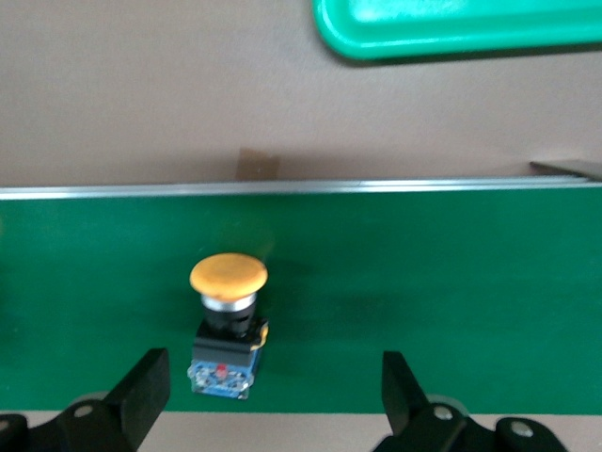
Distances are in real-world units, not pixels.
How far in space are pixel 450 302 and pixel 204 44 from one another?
221mm

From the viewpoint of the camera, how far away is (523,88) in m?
0.234

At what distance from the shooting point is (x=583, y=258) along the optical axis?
19.9 centimetres

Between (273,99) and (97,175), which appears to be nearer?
(273,99)

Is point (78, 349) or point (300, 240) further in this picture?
point (78, 349)

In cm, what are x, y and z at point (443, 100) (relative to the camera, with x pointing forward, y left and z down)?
(23.9, -9.2, -8.4)

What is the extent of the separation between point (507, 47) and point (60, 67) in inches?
11.22

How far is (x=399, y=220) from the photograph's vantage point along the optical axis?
19.6cm

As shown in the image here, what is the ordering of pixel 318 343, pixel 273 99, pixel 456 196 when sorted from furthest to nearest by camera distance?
pixel 273 99
pixel 318 343
pixel 456 196

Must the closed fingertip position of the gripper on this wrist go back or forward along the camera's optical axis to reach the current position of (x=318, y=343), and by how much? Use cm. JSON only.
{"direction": "forward", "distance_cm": 5.6}

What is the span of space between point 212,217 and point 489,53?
0.656 feet

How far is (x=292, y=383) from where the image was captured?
0.228 meters

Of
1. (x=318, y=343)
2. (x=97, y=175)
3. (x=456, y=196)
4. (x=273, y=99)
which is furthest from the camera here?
(x=97, y=175)

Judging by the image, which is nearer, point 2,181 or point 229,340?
point 229,340

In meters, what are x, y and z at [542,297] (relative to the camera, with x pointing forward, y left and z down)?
(0.206, -0.137, 0.040)

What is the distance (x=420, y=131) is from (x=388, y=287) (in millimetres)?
111

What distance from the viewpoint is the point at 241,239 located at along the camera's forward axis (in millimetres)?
202

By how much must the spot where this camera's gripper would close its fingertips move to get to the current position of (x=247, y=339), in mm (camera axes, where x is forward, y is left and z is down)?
(34, 19, 1)

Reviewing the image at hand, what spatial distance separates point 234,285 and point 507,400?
0.185 metres

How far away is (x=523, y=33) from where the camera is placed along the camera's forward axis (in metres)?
0.208

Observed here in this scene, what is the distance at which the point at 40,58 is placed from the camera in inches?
9.54

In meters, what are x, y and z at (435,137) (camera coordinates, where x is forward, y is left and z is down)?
(0.246, -0.090, -0.061)

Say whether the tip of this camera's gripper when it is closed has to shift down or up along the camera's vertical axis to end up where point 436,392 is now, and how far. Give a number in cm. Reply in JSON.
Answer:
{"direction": "down", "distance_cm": 4.3}

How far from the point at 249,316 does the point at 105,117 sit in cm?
17.4

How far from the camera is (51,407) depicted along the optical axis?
240 mm

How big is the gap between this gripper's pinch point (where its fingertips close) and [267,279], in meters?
0.055

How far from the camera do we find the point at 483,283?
0.672ft
